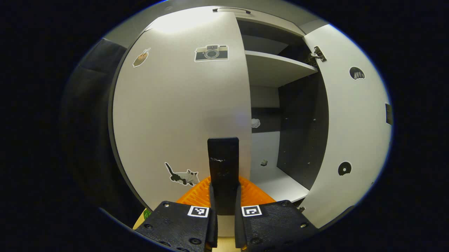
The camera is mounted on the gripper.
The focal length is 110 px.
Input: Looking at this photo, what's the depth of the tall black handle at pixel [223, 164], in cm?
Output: 10.5 centimeters
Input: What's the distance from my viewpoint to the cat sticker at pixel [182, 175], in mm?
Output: 147 millimeters
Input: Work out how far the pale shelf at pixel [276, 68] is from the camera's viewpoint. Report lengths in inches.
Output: 9.6 inches
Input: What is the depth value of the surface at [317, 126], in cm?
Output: 24.8 centimeters
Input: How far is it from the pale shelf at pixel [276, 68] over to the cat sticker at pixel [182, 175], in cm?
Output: 35.0 centimeters
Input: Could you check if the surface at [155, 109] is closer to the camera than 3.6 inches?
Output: no
